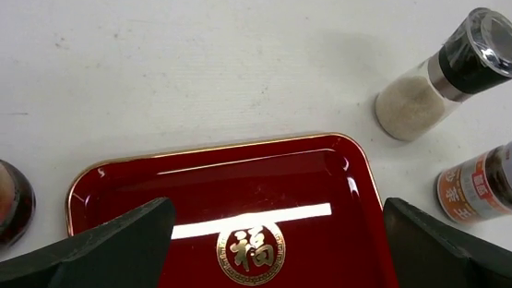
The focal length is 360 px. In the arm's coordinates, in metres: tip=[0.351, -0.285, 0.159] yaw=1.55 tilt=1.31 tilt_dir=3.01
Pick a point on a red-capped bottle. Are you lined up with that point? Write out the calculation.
Red-capped bottle: at (17, 196)
Where the gripper would land if lowered straight down: (213, 258)
Offset right in the picture ≈ -0.126 m
Offset up in the picture ≈ 0.025 m
Picture right, in the arm's axes = (cos(yaw), sin(yaw)) = (cos(1.55), sin(1.55)) = (0.021, 1.000)
Picture up, in the arm's axes = (-sin(yaw), cos(yaw)) = (-1.000, 0.021)
Move = offset right · picture right + offset up · picture up = -0.126 · (0.021, 1.000) + 0.025 · (-1.000, 0.021) = (-0.028, -0.125) m
Target = tip + move = (0.351, -0.285) + (-0.028, -0.125) = (0.323, -0.410) m
Distance to move = √((-0.028)² + (-0.125)²) = 0.128 m
Lined up (within 0.02 m)? 0.128 ≥ 0.02, so no
